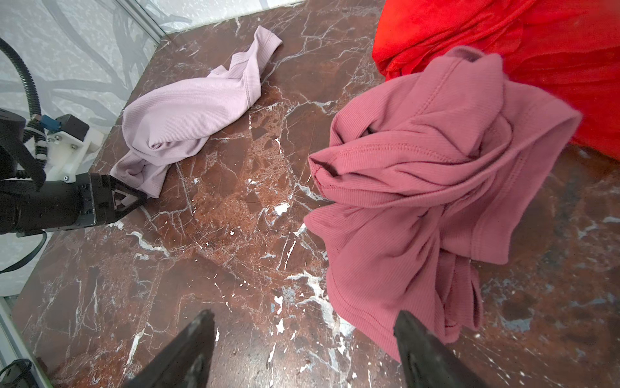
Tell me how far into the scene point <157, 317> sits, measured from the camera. Approx. 29.9 centimetres.
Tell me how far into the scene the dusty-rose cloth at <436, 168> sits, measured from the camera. Approx. 15.1 centimetres.
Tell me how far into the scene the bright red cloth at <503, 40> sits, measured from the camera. Approx. 19.0 centimetres.
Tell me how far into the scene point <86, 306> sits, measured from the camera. Approx. 36.3 centimetres.
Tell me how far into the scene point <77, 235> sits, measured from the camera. Approx. 44.6 centimetres.
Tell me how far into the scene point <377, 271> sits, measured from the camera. Approx. 17.2 centimetres.
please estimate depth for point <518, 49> Approx. 18.6 centimetres.
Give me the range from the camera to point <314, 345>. Approx. 21.4 centimetres.
